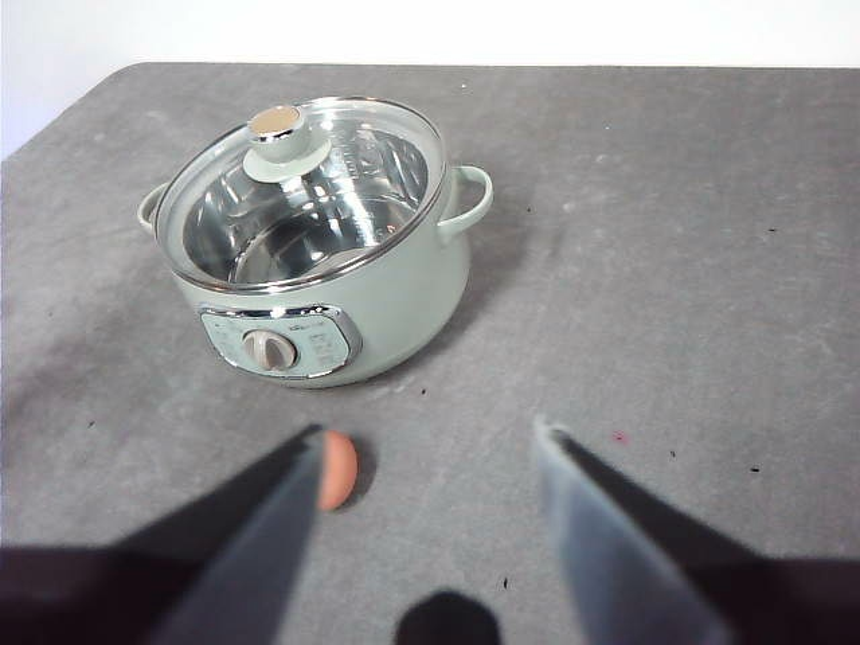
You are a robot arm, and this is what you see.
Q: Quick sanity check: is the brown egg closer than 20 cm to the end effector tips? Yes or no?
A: No.
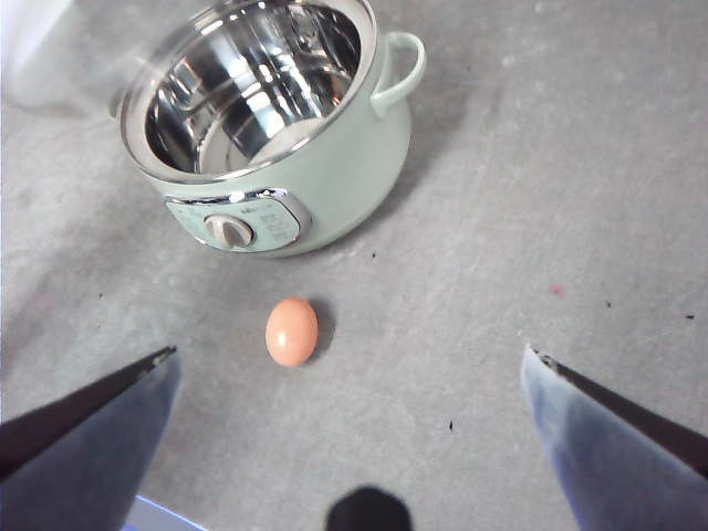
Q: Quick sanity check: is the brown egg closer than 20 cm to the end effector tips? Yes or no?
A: No.
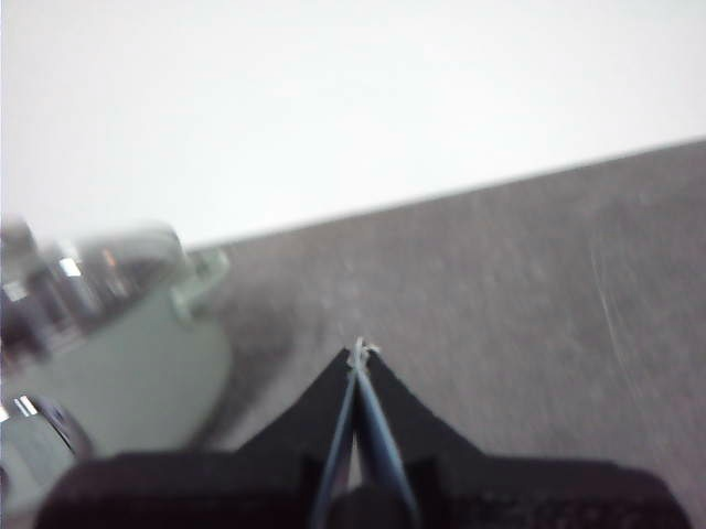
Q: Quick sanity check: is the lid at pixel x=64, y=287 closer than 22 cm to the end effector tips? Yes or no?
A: No.
